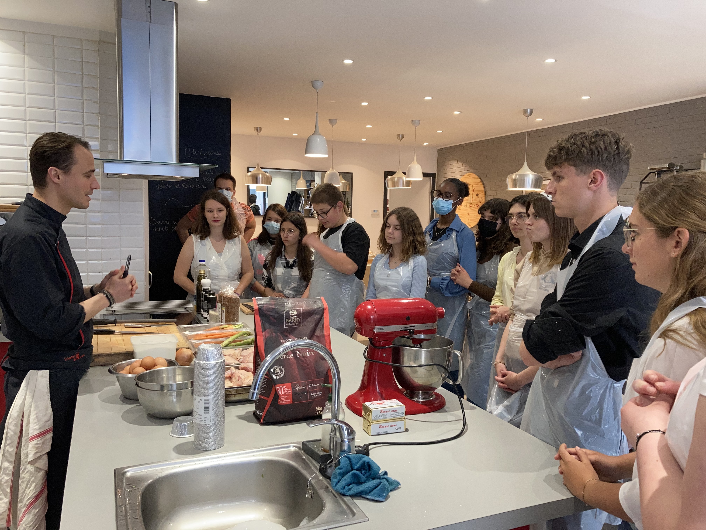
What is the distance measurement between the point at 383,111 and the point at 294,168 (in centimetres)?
341

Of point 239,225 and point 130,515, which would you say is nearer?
point 130,515

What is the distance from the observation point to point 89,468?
122cm

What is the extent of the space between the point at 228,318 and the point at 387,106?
4.49 m

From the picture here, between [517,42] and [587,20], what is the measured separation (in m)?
0.56

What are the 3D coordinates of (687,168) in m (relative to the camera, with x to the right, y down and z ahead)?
(3.71, -1.07, 5.68)

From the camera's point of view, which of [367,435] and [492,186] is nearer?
[367,435]

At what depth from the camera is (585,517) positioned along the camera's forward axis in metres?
1.24

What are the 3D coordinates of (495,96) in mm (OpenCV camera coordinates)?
(1596, -1885, 5742)

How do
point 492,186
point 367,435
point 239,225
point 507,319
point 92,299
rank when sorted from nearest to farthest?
point 367,435 → point 92,299 → point 507,319 → point 239,225 → point 492,186

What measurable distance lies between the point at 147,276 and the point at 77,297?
2.17 m

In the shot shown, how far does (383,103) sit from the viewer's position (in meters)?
6.20

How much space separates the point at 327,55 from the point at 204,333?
2.92m

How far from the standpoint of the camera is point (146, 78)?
126 inches

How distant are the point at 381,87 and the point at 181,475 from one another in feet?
15.9

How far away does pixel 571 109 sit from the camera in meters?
6.34

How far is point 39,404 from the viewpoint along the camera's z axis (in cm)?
175

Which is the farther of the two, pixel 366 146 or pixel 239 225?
pixel 366 146

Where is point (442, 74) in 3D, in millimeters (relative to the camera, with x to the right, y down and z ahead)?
(846, -1801, 4832)

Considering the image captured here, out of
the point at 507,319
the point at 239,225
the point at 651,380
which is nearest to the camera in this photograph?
the point at 651,380

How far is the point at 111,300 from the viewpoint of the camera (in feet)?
6.16

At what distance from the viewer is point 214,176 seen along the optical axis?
5535 millimetres

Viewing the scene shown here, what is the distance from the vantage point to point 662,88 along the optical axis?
5246 mm
